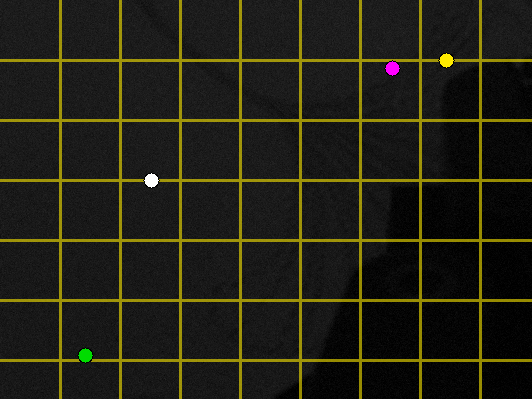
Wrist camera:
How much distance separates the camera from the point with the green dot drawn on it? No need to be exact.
0.12 m
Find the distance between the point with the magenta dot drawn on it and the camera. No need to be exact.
0.12 m
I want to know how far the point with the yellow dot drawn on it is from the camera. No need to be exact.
0.12 m
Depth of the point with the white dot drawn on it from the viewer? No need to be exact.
0.12 m
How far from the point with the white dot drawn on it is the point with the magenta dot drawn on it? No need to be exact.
0.04 m
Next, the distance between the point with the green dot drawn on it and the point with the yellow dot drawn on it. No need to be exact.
0.06 m
